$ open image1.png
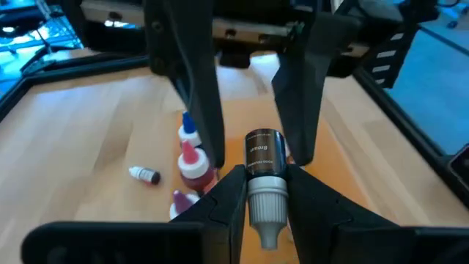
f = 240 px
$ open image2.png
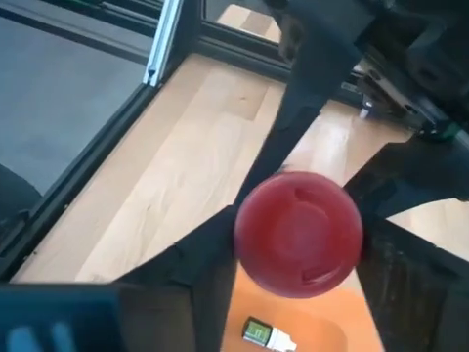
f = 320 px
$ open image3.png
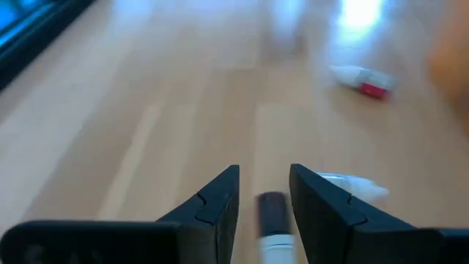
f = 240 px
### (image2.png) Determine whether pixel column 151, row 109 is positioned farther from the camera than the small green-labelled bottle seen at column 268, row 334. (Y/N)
Y

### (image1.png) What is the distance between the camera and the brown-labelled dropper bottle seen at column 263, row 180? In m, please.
0.094

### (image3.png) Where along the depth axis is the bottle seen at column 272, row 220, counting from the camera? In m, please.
0.124

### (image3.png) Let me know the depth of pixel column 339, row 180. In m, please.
0.135

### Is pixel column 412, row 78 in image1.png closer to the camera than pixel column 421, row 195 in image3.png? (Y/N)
N

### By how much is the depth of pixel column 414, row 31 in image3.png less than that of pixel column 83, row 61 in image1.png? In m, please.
0.327

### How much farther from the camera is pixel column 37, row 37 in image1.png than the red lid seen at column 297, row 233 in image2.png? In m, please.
2.459

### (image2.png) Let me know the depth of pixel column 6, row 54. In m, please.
1.696

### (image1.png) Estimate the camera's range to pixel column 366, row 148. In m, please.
0.337

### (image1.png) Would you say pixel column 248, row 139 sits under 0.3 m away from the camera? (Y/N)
Y

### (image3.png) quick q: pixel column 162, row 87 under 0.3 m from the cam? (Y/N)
Y

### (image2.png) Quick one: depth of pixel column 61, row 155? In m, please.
1.364

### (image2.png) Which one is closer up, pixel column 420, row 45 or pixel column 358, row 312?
pixel column 420, row 45

